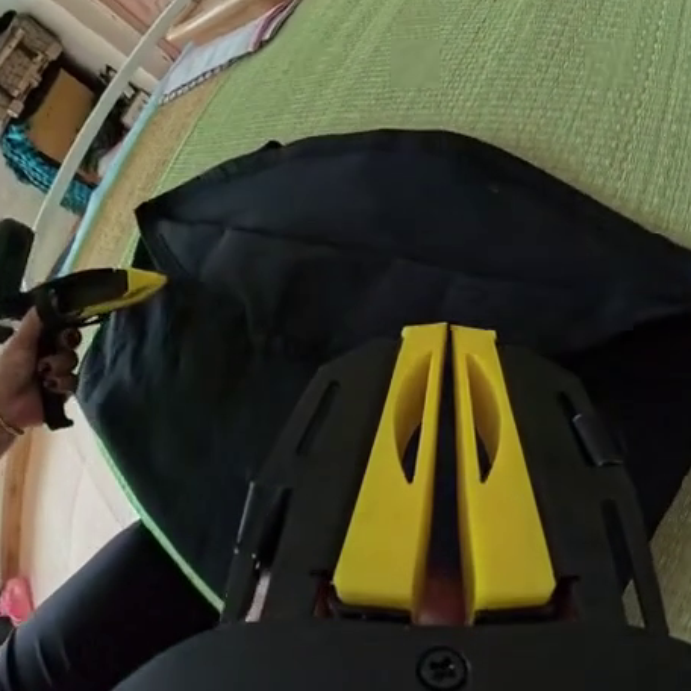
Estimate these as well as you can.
Input: How much distance lies between the point at 193,352 and the point at 285,284, point to point?
a: 23.0 centimetres b: 38.8 centimetres c: 8.1 centimetres d: 13.7 centimetres
Output: d
Input: How much distance lies between the point at 462,14 and the point at 215,411, point to point?
a: 47.9 centimetres b: 23.9 centimetres
Output: a
Input: How much distance lies between the point at 164,190 and the point at 582,81, point to point?
a: 35.7 centimetres b: 64.0 centimetres
Output: b
Input: Which is farther away in this picture, the point at 215,411 or the point at 164,190?
a: the point at 164,190 b: the point at 215,411
Output: a
